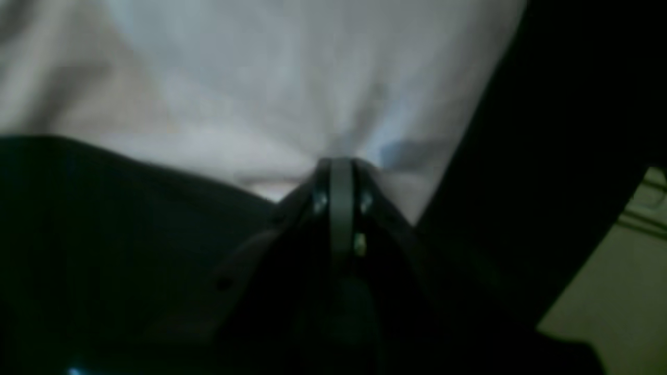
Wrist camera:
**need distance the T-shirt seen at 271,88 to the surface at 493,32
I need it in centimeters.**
8.6 centimeters

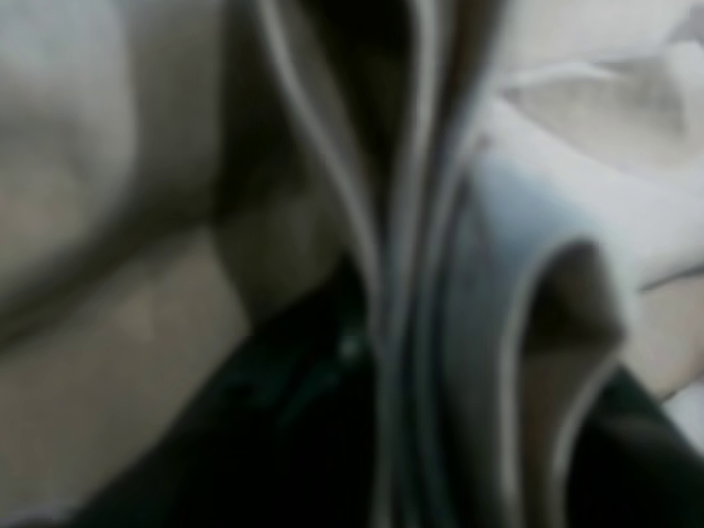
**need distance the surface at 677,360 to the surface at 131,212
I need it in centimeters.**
11.2 centimeters

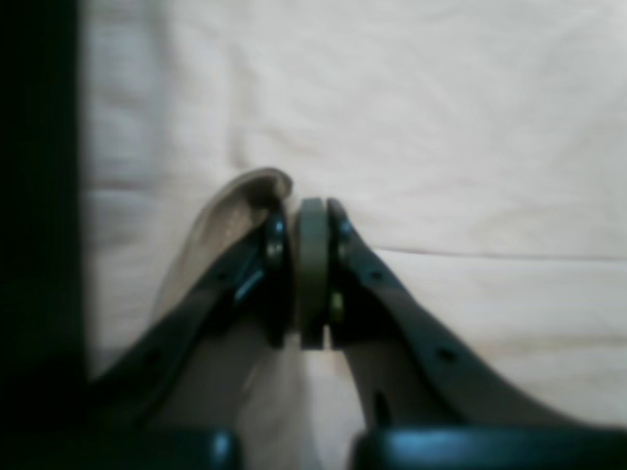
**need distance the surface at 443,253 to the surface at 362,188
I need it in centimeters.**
4.6 centimeters

